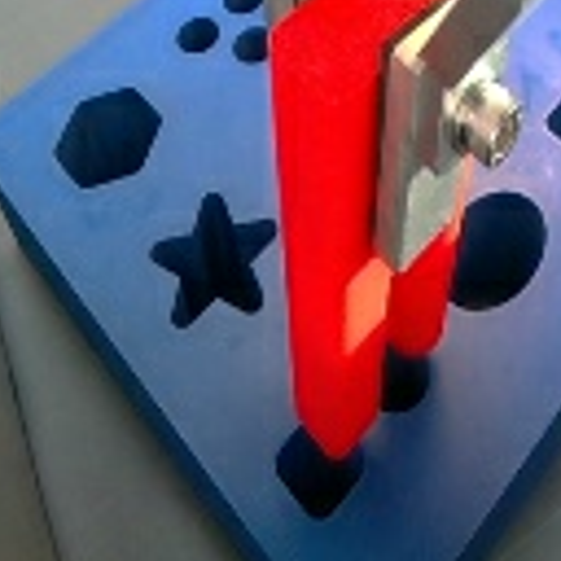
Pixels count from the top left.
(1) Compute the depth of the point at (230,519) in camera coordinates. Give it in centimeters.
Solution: 22.0 cm.
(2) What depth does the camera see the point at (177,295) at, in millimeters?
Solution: 244 mm.
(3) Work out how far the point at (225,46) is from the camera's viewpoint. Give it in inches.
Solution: 11.8 in.
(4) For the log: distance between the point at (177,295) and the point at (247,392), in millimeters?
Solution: 41 mm.
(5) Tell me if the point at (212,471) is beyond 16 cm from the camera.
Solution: Yes.
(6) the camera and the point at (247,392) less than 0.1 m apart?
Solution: No.
